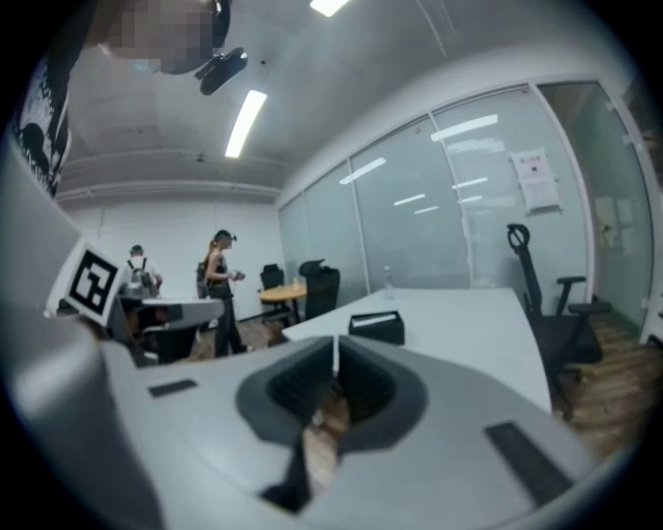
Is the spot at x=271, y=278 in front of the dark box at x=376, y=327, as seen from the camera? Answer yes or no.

No.

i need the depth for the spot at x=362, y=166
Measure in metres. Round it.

1.75 metres.

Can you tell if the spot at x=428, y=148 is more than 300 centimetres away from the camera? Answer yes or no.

No.

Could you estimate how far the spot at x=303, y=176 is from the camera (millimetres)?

2712 millimetres.

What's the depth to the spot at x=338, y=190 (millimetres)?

2089 millimetres.

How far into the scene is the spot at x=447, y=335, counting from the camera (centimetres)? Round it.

47 centimetres.

